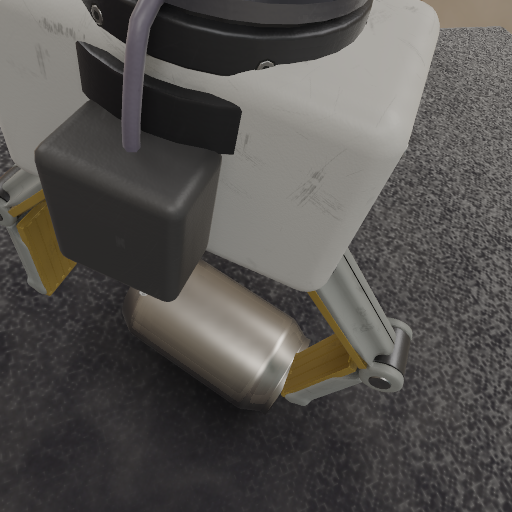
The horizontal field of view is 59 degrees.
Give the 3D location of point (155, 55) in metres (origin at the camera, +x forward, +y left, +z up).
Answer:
(0.081, 0.018, 0.036)

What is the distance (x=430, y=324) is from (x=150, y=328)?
0.232 m

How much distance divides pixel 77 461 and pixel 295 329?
0.492ft

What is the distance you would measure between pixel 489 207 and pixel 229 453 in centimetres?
36.9

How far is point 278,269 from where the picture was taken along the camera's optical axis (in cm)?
11.8

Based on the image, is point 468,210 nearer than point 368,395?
No

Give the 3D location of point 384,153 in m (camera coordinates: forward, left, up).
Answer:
(0.082, -0.023, 0.019)

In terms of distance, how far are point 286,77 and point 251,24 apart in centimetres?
1.1

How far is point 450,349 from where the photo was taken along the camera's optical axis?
1.201ft

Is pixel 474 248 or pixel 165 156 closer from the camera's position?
pixel 165 156

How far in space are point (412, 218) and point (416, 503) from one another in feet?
0.827

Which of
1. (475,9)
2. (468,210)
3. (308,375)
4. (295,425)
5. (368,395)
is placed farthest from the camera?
(475,9)

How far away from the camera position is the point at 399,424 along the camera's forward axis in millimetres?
321

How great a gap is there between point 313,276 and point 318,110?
1.83 inches

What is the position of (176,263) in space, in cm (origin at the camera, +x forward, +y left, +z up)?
(9.6, 1.7, -0.2)

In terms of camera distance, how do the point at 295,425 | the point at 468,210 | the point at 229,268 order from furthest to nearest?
the point at 468,210, the point at 229,268, the point at 295,425

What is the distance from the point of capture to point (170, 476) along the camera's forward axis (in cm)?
27.2

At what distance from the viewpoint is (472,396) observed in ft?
1.136

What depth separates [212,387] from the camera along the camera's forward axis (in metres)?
0.277

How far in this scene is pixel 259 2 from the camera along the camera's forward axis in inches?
2.88

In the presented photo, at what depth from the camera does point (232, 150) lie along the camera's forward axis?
0.094 m

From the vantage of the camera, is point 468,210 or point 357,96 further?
point 468,210

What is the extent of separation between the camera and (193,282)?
275 mm
